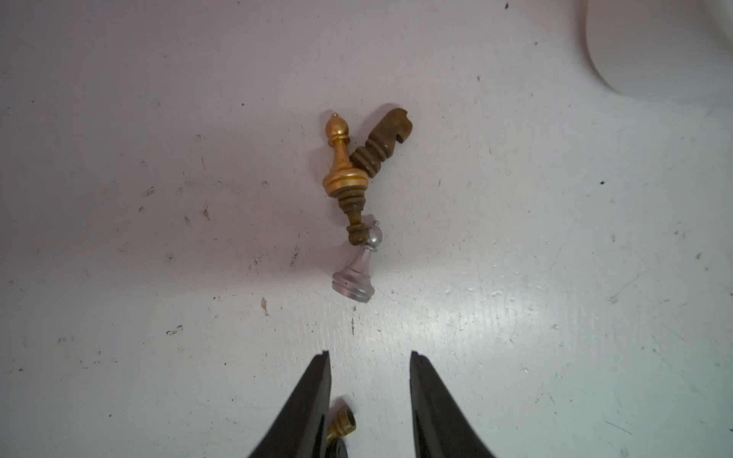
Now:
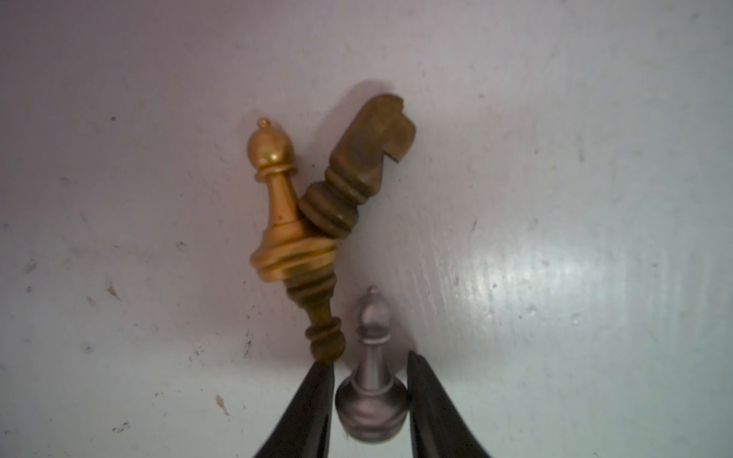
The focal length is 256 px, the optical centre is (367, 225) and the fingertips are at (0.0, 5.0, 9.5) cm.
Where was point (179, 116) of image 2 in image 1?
[284, 108]
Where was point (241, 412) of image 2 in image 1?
[278, 313]
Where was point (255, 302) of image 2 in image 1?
[306, 224]
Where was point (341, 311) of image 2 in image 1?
[364, 222]
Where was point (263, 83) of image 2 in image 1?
[335, 97]
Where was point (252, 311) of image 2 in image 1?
[302, 231]
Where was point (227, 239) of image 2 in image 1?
[297, 182]
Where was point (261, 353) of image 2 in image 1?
[302, 263]
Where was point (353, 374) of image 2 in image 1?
[350, 262]
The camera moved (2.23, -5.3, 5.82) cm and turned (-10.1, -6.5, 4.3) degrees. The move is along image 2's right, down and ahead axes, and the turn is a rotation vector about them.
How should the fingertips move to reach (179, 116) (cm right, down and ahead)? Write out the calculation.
Match in image 1: (284, 108)
Lens distortion: small
With the camera's turn undone = (284, 108) rotated by (10.1, 6.5, -4.3) degrees = (298, 60)
Parallax in x = 298 - 179 = 119 px
Pixels from centre = 298 - 367 = -69 px
Depth = (focal length * move right - pixels from centre * move ahead) / parallax = (256 * 2.23 - (-69) * 5.82) / 119 = (570.88 - (-401.58)) / 119 = 972.46 / 119 = 8.2 cm
Right of the camera ~ -6.0 cm
Down from the camera ~ -3.2 cm
Offset = (right, down, depth) - fingertips = (-6.0, -3.2, 8.2) - (0.0, 5.0, 9.5) = (-6.0, -8.2, -1.3) cm
Is that point where the fingertips would close? no
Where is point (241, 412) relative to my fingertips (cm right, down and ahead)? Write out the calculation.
Match in image 1: (278, 313)
Lens distortion: small
With the camera's turn undone = (278, 313) rotated by (10.1, 6.5, -4.3) degrees = (317, 268)
Parallax in y = 268 - 412 = -144 px
Pixels from centre = 268 - 225 = 43 px
Depth = (focal length * move down - pixels from centre * move ahead) / parallax = (256 * (-5.3) - 43 * 5.82) / (-144) = (-1356.8 - 250.26) / (-144) = -1607.06 / (-144) = 11.2 cm
Right of the camera ~ -5.5 cm
Down from the camera ~ 7.7 cm
Offset = (right, down, depth) - fingertips = (-5.5, 7.7, 11.2) - (0.0, 5.0, 9.5) = (-5.5, 2.7, 1.7) cm
Is that point where the fingertips would close? no
